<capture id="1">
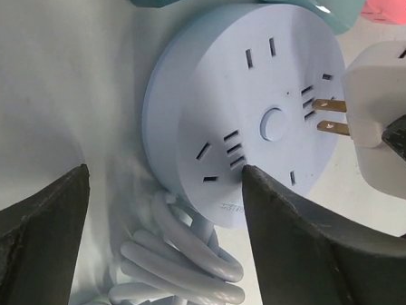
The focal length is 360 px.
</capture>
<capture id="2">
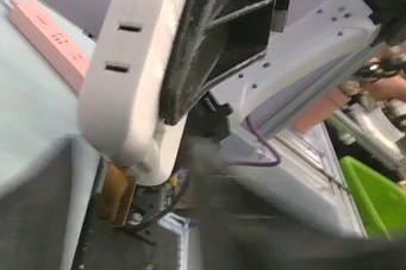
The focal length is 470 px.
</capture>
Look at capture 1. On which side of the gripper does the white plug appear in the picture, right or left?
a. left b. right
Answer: b
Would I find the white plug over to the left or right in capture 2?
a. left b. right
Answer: a
